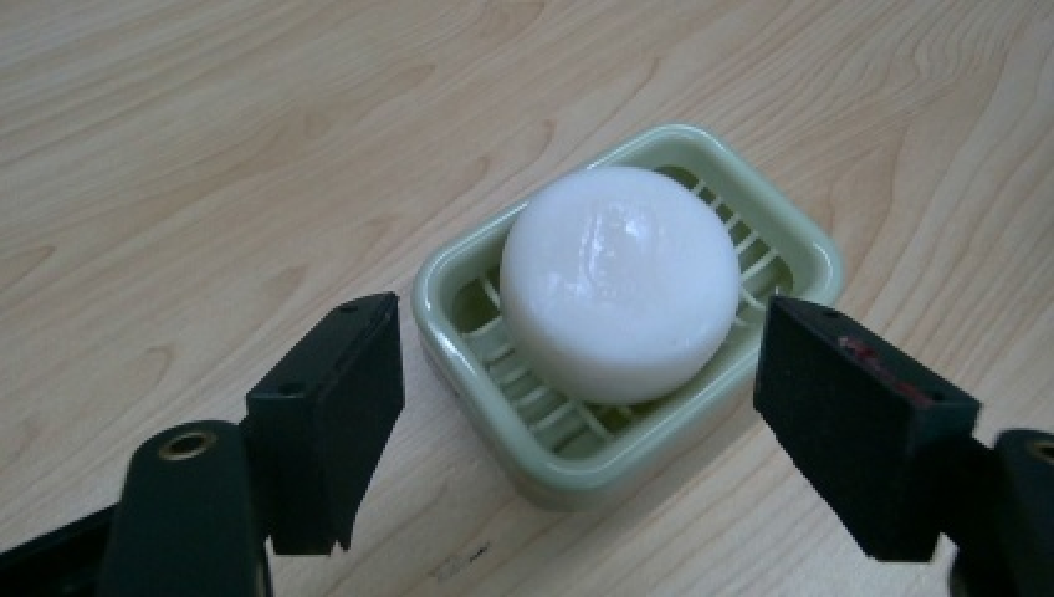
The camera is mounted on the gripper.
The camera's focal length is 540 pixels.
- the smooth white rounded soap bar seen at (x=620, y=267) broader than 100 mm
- No
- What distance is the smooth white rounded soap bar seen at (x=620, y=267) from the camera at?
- 140 mm
